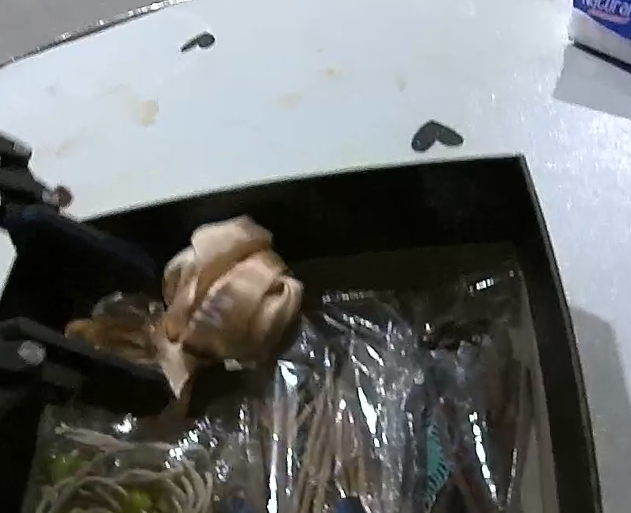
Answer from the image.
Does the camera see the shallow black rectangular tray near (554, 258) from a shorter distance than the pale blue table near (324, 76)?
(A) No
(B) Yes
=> B
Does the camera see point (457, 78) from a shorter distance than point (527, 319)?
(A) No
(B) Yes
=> A
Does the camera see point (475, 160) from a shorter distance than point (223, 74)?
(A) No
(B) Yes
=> B
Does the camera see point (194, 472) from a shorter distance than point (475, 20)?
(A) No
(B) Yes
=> B
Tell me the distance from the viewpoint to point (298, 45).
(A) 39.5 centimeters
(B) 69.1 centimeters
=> A
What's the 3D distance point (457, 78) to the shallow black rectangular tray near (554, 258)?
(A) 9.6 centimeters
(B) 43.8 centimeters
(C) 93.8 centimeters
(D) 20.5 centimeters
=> D
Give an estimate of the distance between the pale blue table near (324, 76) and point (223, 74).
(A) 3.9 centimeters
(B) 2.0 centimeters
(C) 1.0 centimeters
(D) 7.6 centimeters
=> D
